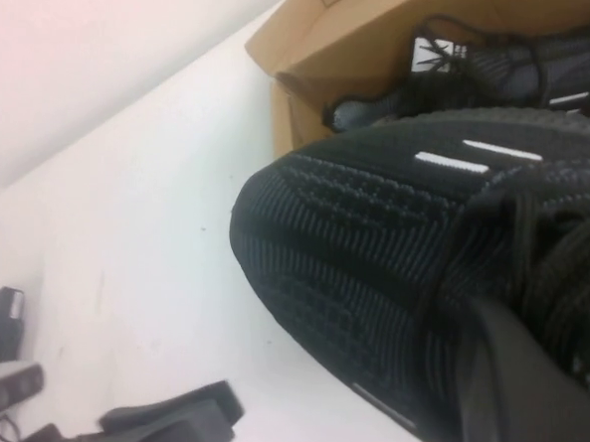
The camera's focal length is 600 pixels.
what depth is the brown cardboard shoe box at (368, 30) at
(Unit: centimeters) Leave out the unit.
49.9
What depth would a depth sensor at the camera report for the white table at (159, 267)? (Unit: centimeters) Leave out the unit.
75.8
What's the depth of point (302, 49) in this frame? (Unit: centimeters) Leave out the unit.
54.4
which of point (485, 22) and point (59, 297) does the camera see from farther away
point (59, 297)
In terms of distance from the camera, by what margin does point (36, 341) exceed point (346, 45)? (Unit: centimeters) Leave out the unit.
35.7
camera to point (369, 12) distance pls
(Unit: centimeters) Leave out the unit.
51.1
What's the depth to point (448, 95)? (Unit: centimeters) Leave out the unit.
47.5
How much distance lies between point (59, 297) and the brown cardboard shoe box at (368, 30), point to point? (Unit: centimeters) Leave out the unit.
61.4
